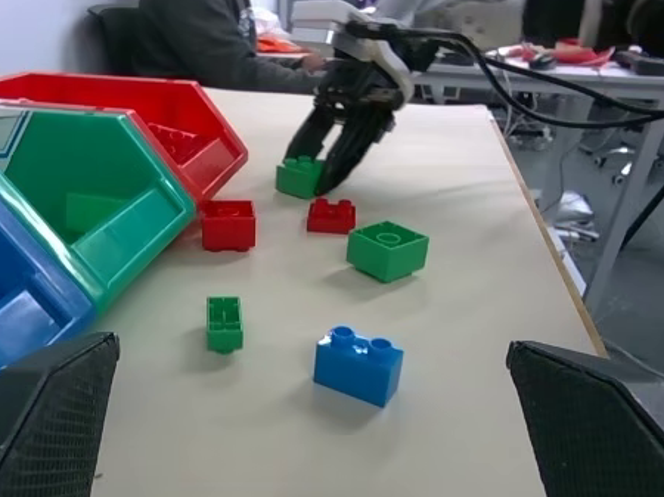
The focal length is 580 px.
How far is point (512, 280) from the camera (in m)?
0.336
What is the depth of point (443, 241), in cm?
38.2
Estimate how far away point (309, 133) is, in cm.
45.9
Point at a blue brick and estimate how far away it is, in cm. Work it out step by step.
Location: (359, 367)
Opposite edges: (315, 350), (398, 378)
Span in the image = √((398 - 315)² + (378 - 350)²) = 88 px
True span ≈ 3.5 cm
Depth = focal length × true span / span in the image = 580 × 3.5 / 88 = 23.1 cm
